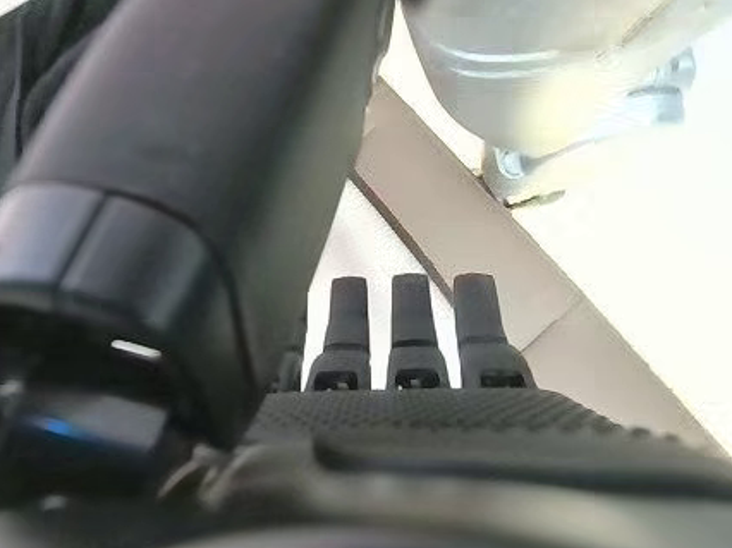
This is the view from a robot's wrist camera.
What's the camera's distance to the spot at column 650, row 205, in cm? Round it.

66 centimetres

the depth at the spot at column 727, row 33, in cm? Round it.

62 centimetres

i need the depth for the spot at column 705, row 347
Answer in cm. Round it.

67 centimetres

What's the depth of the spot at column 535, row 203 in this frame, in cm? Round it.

69 centimetres

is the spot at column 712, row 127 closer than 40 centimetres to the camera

no

